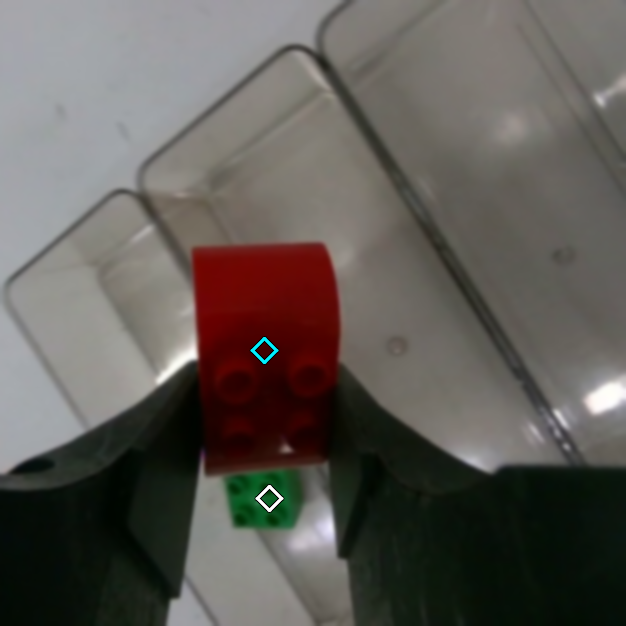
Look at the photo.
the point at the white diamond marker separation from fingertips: 4 inches.
